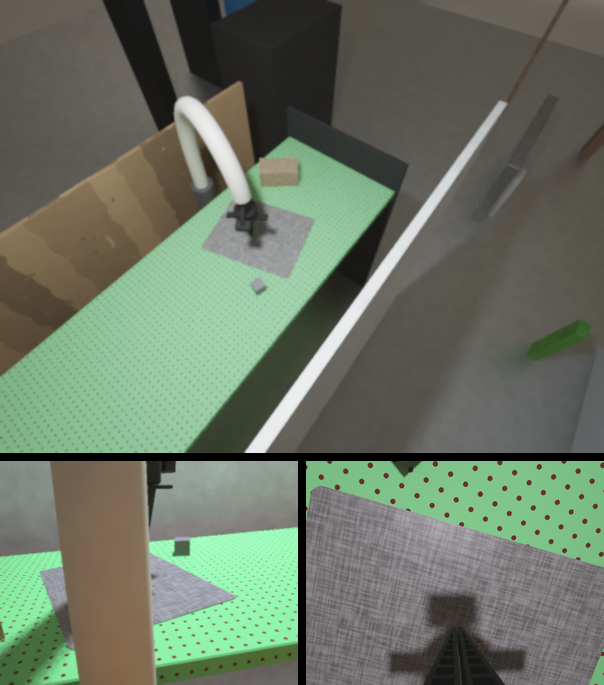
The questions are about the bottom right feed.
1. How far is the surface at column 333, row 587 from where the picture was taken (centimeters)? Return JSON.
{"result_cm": 19.4}
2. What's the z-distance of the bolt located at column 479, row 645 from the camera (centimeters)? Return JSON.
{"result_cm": 20.1}
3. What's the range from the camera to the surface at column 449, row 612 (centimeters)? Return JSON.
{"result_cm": 20.0}
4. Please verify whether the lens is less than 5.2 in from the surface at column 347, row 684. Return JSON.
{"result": false}
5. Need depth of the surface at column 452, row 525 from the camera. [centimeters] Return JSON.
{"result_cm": 18.8}
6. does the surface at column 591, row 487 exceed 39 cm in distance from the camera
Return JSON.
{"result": false}
